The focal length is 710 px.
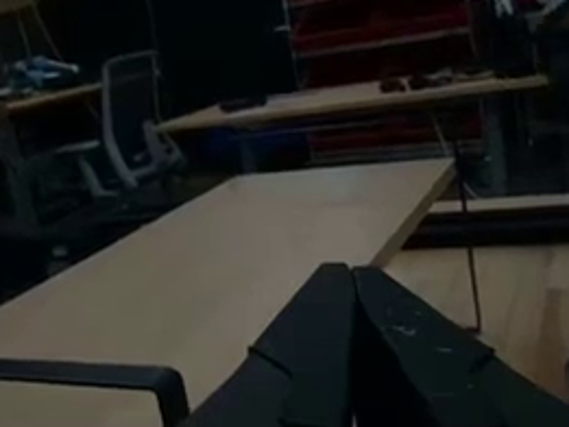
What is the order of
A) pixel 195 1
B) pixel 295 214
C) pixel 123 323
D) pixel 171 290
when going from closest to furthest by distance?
pixel 123 323 < pixel 171 290 < pixel 295 214 < pixel 195 1

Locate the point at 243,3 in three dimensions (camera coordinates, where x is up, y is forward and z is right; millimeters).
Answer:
(1257, 4171, -247)

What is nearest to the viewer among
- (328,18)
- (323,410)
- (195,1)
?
(323,410)

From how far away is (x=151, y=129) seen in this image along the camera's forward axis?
3472mm

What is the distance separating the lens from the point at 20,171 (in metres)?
3.37

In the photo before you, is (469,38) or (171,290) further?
(469,38)

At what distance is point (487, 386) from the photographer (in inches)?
2.69

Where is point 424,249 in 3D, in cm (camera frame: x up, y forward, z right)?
(-3.9, 78.5, 15.5)

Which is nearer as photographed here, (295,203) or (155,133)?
(295,203)

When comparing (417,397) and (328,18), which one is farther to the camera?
(328,18)

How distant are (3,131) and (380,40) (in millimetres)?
1911

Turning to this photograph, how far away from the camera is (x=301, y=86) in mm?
3782

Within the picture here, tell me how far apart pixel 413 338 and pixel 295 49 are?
3.78 m

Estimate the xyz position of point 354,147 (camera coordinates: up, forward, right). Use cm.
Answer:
(30.9, 325.9, 32.3)

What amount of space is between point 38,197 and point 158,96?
759mm

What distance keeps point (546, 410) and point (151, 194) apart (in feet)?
10.64

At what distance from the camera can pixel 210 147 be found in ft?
11.27

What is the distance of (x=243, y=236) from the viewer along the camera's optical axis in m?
0.44

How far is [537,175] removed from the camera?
323.9 centimetres

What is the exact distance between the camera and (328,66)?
364.2 cm

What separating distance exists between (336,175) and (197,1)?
3.92 m

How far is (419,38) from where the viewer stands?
3477 millimetres

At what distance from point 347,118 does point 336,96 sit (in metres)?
0.14
